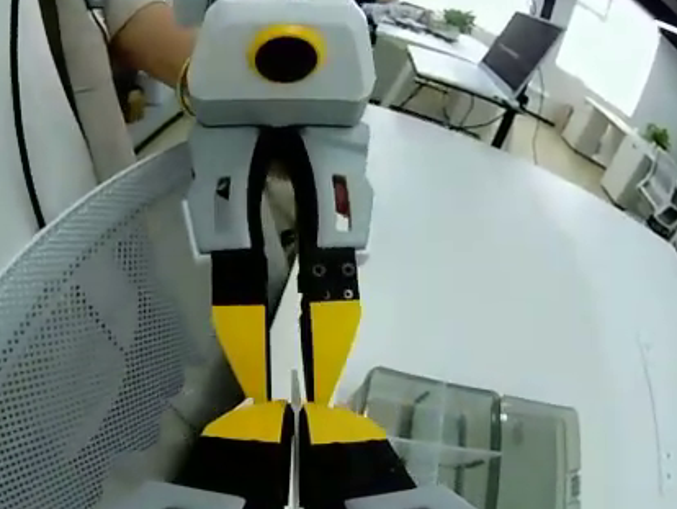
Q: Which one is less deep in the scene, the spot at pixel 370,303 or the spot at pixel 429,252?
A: Of the spot at pixel 370,303 and the spot at pixel 429,252, the shallower in depth is the spot at pixel 370,303.
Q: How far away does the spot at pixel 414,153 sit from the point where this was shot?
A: The spot at pixel 414,153 lies at roughly 59.3 cm from the camera.
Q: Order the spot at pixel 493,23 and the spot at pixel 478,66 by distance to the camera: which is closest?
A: Measured from the camera, the closer of the spot at pixel 493,23 and the spot at pixel 478,66 is the spot at pixel 478,66.
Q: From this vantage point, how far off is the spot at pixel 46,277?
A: The photo places the spot at pixel 46,277 at a depth of 13.2 cm.
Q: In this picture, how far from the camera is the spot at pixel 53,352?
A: Seen from the camera, the spot at pixel 53,352 lies at a depth of 13.7 cm.
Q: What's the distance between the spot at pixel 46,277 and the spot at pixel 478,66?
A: The real-world distance between the spot at pixel 46,277 and the spot at pixel 478,66 is approximately 116.6 cm.
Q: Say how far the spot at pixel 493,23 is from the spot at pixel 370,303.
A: The estimated distance from the spot at pixel 370,303 to the spot at pixel 493,23 is 470.6 cm.
